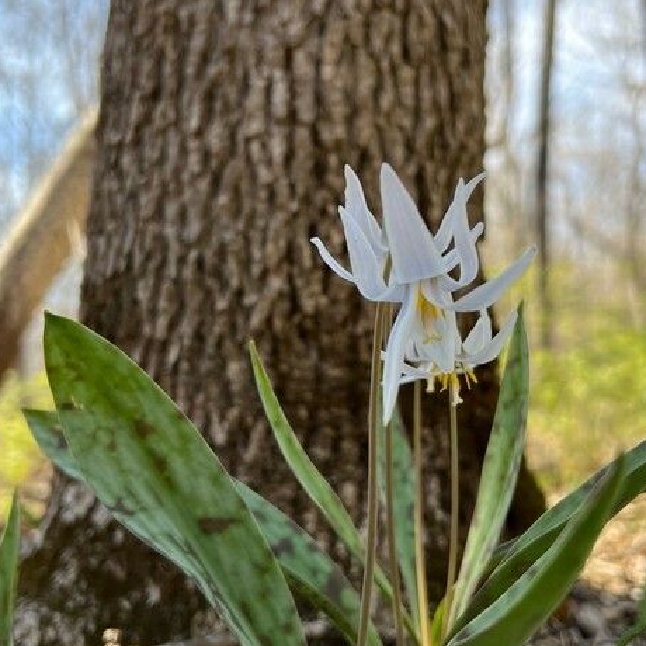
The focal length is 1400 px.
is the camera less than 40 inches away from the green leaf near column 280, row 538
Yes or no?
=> Yes
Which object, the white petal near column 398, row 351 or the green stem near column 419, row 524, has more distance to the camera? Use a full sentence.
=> Of the white petal near column 398, row 351 and the green stem near column 419, row 524, the one sitting further away is the green stem.
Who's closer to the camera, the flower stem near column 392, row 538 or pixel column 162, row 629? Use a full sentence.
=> For the flower stem near column 392, row 538 versus pixel column 162, row 629, closer to the camera is the flower stem near column 392, row 538.
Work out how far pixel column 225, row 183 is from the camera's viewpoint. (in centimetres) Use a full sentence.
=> The depth of pixel column 225, row 183 is 51.8 centimetres.
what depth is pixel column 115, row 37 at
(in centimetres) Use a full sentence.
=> Pixel column 115, row 37 is at a depth of 54.7 centimetres.
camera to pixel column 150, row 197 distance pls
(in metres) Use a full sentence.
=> In this image, the depth of pixel column 150, row 197 is roughly 0.527 metres.
